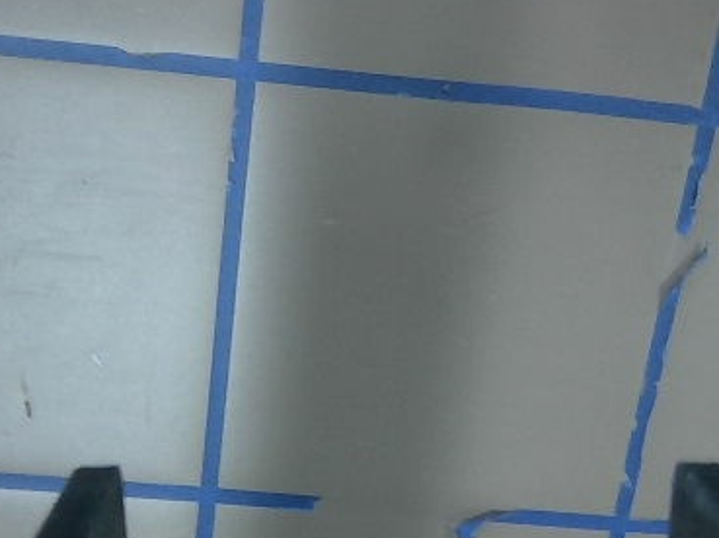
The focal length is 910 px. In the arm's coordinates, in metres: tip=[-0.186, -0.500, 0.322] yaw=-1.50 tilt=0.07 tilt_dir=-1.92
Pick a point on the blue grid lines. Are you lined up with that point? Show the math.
Blue grid lines: pixel (230, 291)
Going straight down, the gripper lands at: (323, 198)
Gap right in the picture ≈ -0.051 m
Gap up in the picture ≈ -0.049 m
Picture right, in the arm's axes = (cos(yaw), sin(yaw)) = (cos(-1.50), sin(-1.50)) = (0.071, -0.997)
Picture up, in the arm's axes = (-sin(yaw), cos(yaw)) = (0.997, 0.071)
Move = gap right · picture right + gap up · picture up = -0.051 · (0.071, -0.997) + (-0.049) · (0.997, 0.071) = (-0.052, 0.047) m
Goal = tip + move = (-0.186, -0.500) + (-0.052, 0.047) = (-0.238, -0.453) m
Length of the move = √((-0.052)² + 0.047²) = 0.070 m
Lined up (within 0.02 m)? 0.070 ≥ 0.02, so no
